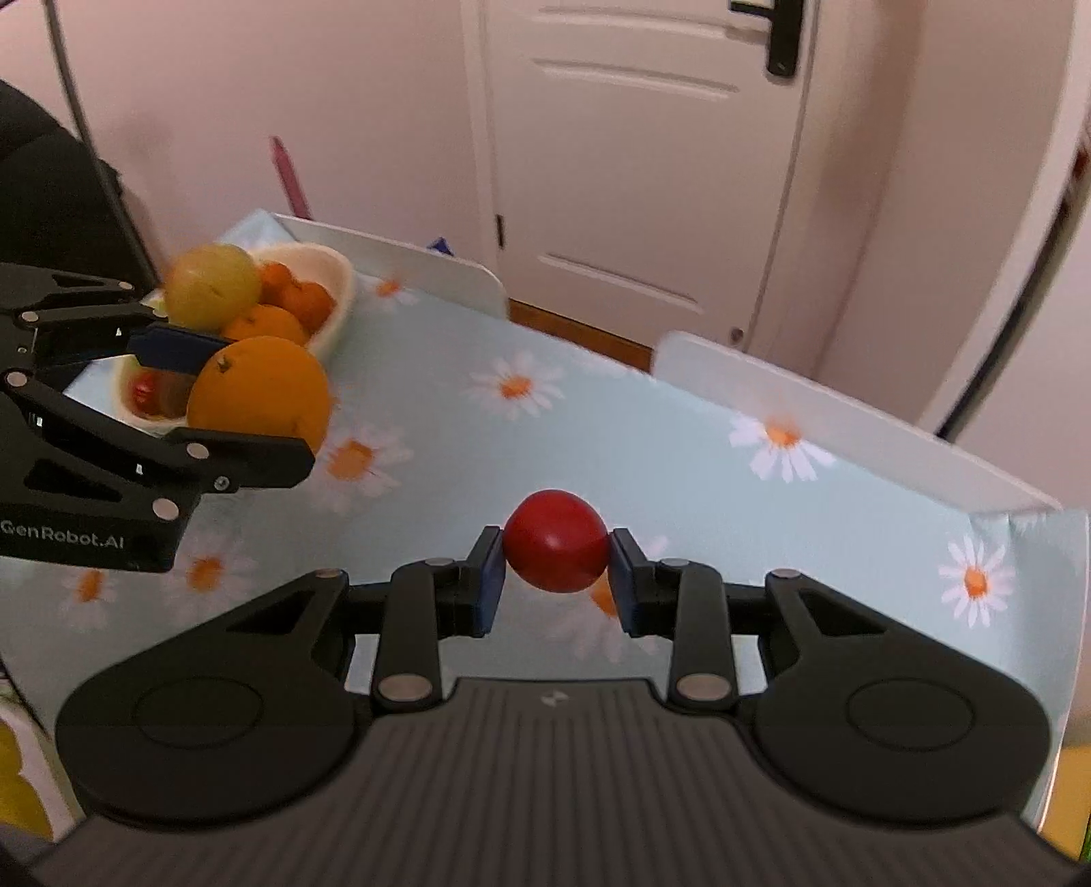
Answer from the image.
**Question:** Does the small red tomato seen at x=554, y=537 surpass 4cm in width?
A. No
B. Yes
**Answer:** A. No

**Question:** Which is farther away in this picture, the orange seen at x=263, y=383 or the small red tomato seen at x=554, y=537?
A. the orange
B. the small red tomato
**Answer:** A. the orange

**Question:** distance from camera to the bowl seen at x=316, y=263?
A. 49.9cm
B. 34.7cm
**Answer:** B. 34.7cm

